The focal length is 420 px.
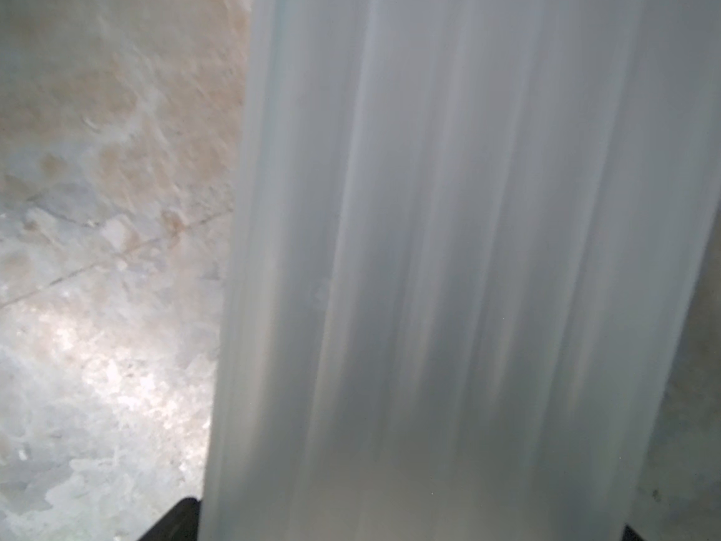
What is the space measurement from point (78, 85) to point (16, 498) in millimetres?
92

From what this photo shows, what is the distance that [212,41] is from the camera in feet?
0.28

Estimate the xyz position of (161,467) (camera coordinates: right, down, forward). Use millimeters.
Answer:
(-47, 44, 100)

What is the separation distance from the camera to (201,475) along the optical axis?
0.10 m

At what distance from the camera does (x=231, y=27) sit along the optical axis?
8.4 cm

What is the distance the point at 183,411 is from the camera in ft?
0.32

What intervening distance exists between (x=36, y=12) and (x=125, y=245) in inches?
1.74

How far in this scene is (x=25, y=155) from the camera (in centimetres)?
9.0

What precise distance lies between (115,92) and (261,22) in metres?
0.03

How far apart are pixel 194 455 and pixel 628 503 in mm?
99

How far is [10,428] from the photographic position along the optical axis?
0.330ft

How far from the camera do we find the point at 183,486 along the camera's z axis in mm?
100

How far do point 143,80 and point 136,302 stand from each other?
0.141ft

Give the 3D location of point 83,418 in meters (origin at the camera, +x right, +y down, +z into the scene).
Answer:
(-0.065, 0.032, 0.099)

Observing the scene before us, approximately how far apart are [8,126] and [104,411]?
6.0cm

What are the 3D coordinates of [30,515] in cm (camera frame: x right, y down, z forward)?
(-8.1, 5.6, 10.4)

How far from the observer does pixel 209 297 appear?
3.67 inches

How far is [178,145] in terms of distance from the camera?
88 mm
